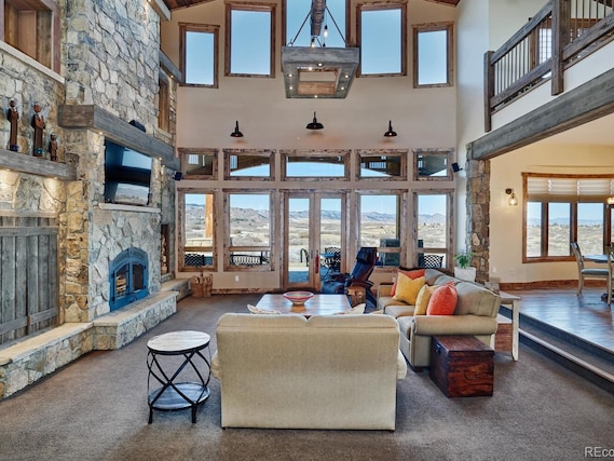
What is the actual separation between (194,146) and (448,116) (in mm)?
5444

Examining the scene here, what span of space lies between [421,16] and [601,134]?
13.9 feet

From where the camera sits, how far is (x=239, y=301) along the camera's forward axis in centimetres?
724

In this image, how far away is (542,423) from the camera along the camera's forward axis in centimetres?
283

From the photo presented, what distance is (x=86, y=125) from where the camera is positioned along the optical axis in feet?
13.9

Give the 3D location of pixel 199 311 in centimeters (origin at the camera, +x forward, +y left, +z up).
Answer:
(645, 185, -139)

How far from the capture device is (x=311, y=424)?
2713mm

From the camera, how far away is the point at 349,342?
2569 mm

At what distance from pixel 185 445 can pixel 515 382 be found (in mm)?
2990

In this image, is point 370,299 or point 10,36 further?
point 370,299

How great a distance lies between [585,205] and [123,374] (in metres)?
9.00

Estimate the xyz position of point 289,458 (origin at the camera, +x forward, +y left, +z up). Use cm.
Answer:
(242, 11, -147)

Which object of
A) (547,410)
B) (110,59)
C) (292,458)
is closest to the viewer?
(292,458)

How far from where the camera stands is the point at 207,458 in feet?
7.94

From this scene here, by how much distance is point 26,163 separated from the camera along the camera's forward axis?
11.7 feet

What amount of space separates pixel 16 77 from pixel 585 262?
10010 mm

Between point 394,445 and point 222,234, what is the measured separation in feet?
20.2

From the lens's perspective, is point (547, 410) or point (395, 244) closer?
point (547, 410)

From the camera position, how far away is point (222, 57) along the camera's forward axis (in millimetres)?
8016

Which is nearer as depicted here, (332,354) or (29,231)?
(332,354)

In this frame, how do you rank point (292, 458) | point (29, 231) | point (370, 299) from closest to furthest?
point (292, 458)
point (29, 231)
point (370, 299)

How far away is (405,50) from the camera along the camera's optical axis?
8.03m

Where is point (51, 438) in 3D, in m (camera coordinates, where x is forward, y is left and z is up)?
(2.65, 1.80, -1.47)
